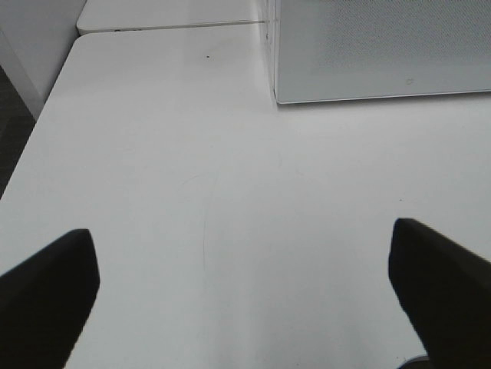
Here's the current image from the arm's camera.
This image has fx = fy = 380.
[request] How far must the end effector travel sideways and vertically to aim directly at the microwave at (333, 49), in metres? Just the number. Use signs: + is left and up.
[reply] [-0.114, 0.042]
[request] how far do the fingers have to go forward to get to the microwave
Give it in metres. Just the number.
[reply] 0.382
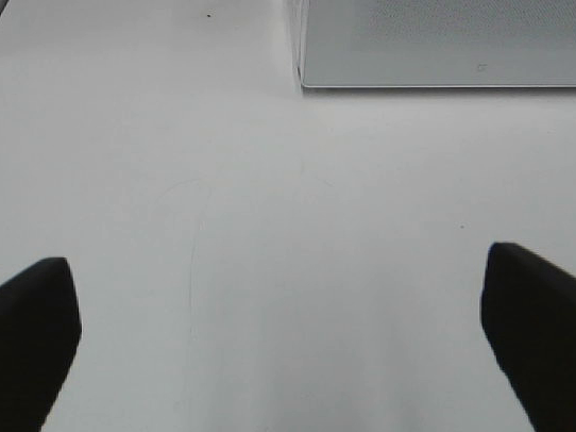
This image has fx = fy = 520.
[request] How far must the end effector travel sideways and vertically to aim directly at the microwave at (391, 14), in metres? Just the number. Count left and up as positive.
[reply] [-0.104, 0.037]
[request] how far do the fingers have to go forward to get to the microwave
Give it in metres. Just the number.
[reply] 0.388
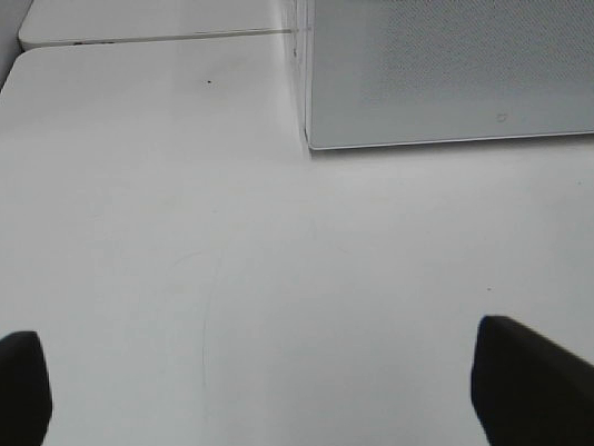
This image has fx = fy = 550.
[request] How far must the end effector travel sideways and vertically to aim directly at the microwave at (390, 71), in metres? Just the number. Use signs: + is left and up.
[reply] [-0.115, 0.042]
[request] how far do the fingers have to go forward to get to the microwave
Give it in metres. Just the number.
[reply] 0.382
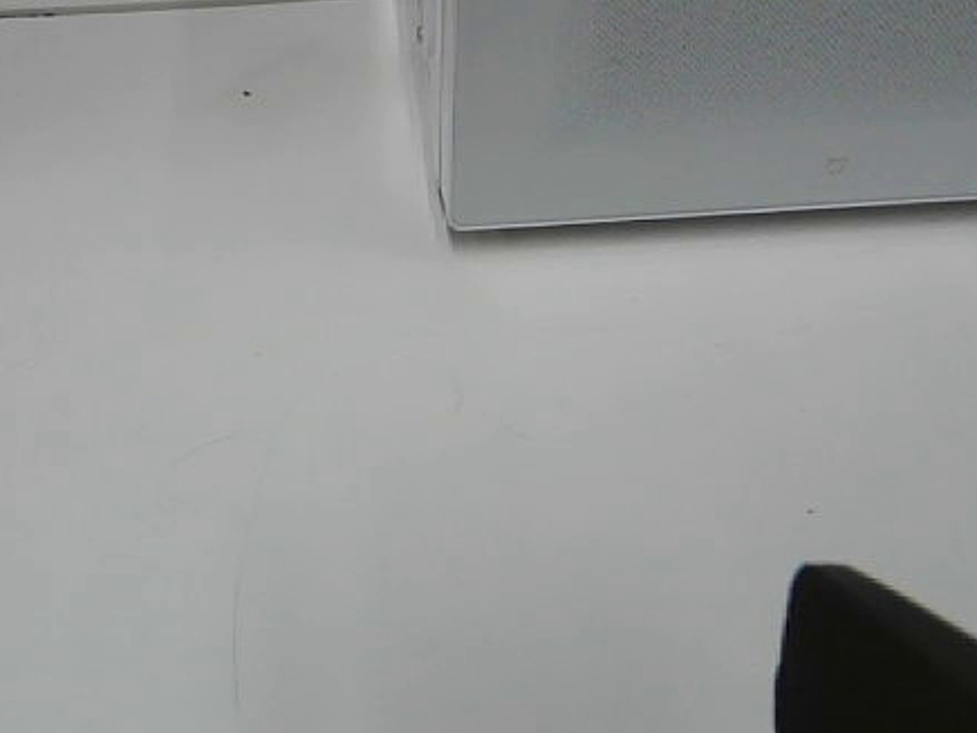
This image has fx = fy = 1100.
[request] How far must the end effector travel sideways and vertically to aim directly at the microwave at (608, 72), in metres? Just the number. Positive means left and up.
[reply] [-0.113, 0.042]
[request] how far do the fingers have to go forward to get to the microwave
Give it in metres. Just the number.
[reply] 0.385
